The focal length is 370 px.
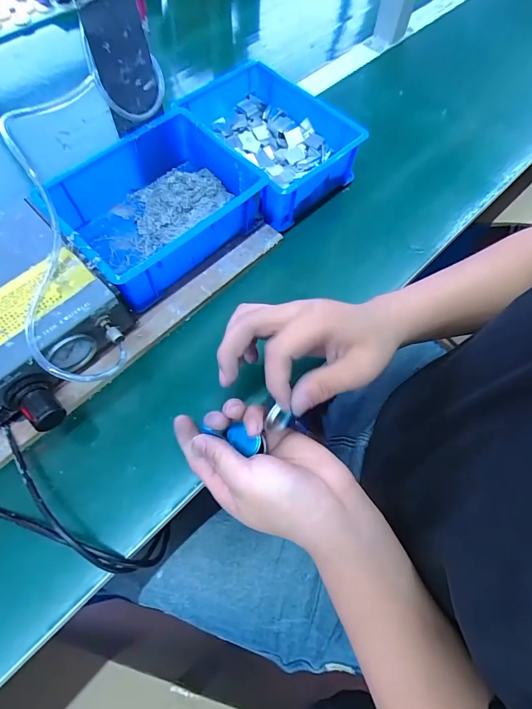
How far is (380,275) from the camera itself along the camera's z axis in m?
1.135

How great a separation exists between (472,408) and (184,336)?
277mm

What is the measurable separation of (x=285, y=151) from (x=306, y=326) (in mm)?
308

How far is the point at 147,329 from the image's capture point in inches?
15.04

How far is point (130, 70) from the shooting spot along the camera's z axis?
354 mm

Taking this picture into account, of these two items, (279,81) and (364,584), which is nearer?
(364,584)

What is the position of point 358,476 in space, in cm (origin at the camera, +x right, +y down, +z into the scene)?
(11.5, 15.1, 45.3)

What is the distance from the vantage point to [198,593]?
0.423 m

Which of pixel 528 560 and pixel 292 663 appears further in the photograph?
pixel 292 663

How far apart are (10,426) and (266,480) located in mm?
244

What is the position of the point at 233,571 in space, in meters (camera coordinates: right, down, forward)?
(-0.037, 0.249, 0.422)

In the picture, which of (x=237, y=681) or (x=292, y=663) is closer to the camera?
(x=292, y=663)

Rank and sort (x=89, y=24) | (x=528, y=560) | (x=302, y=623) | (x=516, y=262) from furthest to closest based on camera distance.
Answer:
(x=302, y=623)
(x=516, y=262)
(x=89, y=24)
(x=528, y=560)

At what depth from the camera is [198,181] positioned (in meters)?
0.408

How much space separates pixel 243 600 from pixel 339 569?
218mm

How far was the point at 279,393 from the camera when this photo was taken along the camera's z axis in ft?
0.892

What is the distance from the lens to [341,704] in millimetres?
491

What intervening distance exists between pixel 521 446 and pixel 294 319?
0.164 meters

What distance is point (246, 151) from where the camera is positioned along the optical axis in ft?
1.564

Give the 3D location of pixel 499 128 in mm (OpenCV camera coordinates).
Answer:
(543, -526, 856)

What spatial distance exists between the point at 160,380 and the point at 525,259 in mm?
388

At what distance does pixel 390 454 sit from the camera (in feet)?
1.225

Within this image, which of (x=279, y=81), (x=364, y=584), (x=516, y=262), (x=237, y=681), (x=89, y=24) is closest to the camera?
(x=364, y=584)
